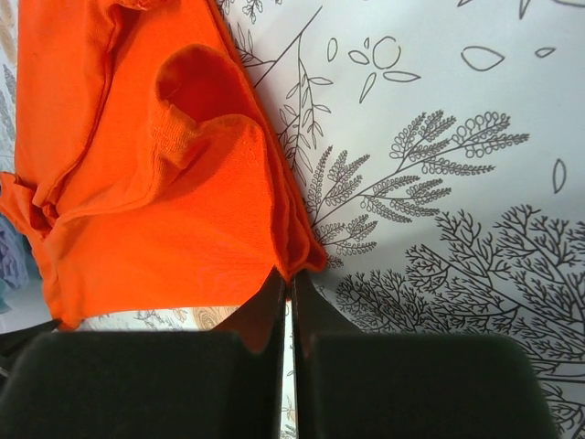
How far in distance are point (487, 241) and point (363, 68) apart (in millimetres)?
58

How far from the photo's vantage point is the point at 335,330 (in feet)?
0.259

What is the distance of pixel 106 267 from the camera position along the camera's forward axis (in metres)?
0.323

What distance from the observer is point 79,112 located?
240 mm

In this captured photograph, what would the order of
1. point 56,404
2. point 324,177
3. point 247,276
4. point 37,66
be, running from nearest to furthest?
point 56,404 → point 324,177 → point 247,276 → point 37,66

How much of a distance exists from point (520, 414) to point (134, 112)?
8.45 inches

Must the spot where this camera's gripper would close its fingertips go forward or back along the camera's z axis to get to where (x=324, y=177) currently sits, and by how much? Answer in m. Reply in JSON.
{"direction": "back", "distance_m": 0.025}

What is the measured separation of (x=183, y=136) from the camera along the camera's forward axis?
0.129 metres

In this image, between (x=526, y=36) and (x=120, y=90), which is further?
(x=120, y=90)

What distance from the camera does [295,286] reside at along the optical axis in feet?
0.377

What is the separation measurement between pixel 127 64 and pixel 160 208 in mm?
77

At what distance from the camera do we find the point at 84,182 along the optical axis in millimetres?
295

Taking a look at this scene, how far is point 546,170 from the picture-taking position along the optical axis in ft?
0.262

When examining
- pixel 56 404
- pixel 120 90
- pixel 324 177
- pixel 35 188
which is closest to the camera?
pixel 56 404

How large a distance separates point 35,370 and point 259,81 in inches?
4.60

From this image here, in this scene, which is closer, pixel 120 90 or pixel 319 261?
pixel 319 261

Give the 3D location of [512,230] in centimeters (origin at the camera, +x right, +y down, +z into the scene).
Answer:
(5.5, 0.2, 8.9)

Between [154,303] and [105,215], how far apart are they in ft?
0.253

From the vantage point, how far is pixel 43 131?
12.21 inches

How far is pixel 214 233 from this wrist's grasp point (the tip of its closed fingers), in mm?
48

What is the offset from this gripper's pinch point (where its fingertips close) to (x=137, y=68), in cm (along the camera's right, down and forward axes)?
(-7.7, -9.8, 3.1)

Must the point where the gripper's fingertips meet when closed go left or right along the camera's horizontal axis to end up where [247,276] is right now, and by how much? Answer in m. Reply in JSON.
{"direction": "left", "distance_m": 0.021}

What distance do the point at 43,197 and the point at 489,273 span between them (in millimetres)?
403

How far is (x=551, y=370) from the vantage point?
3.73 inches

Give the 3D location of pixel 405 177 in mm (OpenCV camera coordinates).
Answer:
(33, -13, 104)

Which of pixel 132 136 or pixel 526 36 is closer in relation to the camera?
pixel 526 36

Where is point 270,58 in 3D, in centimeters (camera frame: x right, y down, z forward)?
(-0.8, -5.6, 12.2)
